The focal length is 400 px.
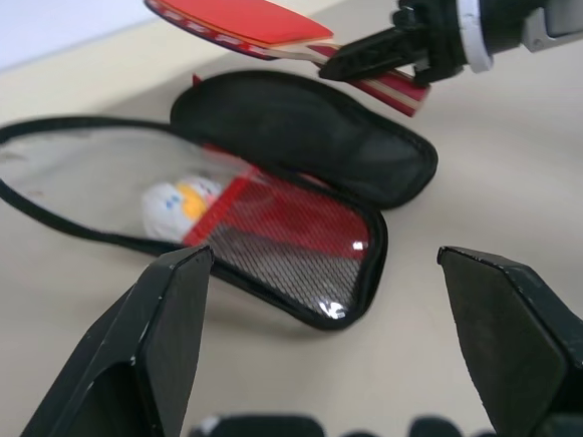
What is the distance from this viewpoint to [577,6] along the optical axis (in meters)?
0.210

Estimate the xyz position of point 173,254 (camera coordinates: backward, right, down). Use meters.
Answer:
(-0.088, -0.026, 0.008)

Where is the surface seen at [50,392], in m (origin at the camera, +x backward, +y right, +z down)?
(-0.057, -0.035, 0.025)

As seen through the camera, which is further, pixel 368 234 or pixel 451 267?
pixel 368 234

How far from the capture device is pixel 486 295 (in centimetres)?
8.0

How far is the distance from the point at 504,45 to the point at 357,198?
13.3 cm

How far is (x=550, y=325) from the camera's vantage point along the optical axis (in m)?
0.063

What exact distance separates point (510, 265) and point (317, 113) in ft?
1.080

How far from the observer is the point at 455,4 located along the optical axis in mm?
234

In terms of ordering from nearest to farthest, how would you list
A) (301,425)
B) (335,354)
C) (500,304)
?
(301,425)
(500,304)
(335,354)

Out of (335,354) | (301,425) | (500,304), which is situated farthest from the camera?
(335,354)

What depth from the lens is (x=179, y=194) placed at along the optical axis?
0.843ft

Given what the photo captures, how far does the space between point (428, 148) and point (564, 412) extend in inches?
12.05

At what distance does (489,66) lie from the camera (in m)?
0.247

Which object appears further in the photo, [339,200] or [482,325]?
[339,200]

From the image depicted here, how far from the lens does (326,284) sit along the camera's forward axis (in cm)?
24.1

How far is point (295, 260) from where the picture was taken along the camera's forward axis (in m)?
0.250

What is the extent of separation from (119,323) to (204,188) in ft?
0.687

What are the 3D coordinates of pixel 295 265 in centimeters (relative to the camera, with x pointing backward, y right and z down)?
(-24.7, 0.3, 2.9)

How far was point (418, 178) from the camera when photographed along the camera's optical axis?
0.315 meters

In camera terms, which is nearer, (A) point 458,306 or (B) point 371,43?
(A) point 458,306

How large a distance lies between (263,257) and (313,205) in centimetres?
6.0

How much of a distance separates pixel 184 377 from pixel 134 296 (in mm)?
19
